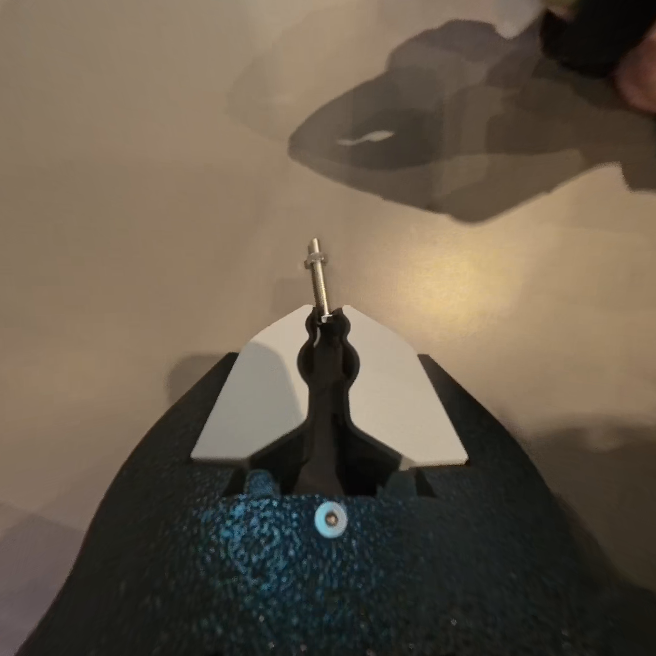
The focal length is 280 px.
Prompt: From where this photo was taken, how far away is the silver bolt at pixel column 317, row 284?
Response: The range from the camera to the silver bolt at pixel column 317, row 284 is 0.144 meters.

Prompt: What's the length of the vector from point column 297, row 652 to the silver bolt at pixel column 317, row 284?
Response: The segment joining point column 297, row 652 and the silver bolt at pixel column 317, row 284 has a length of 0.126 meters.

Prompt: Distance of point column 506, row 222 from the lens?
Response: Along the camera's viewing axis, point column 506, row 222 is 0.146 meters out.

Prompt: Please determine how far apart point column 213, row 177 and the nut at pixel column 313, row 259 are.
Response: The segment joining point column 213, row 177 and the nut at pixel column 313, row 259 has a length of 0.074 meters.

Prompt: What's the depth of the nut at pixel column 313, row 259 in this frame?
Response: In camera coordinates, the nut at pixel column 313, row 259 has a depth of 0.144 meters.

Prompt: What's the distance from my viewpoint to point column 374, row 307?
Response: The estimated depth of point column 374, row 307 from the camera is 0.148 meters.

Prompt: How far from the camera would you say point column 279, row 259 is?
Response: The z-distance from the camera to point column 279, row 259 is 0.150 meters.

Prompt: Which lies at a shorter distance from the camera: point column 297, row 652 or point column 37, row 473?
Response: Checking point column 297, row 652 against point column 37, row 473, the one with less depth is point column 297, row 652.

